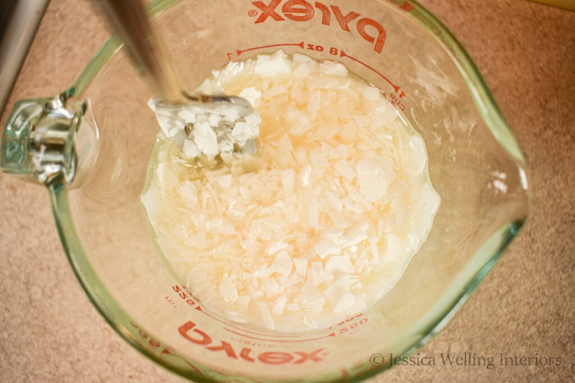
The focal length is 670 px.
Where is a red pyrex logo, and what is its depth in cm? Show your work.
Pixel: (246, 351)
Opposite edges: (180, 333), (321, 360)
Apparent size = √((321 − 180)² + (360 − 333)²) = 144 px
Real size ≈ 4.0 cm
Depth = focal length × real size / apparent size = 670 × 4.0 / 144 = 18.6 cm
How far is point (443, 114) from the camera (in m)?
0.20
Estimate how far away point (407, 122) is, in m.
0.21
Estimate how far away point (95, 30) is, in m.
0.24
